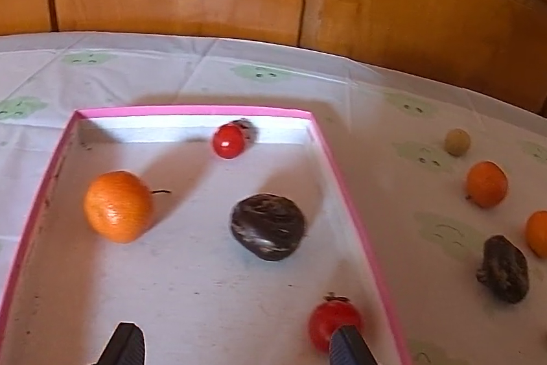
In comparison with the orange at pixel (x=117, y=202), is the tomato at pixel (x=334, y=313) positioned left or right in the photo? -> right
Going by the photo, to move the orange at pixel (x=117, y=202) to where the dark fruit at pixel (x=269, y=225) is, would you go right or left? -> right
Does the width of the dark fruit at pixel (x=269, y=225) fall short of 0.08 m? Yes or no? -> yes
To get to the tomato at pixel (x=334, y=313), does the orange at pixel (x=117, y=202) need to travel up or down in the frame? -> down
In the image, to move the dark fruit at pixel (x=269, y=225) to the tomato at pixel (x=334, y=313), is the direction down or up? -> down
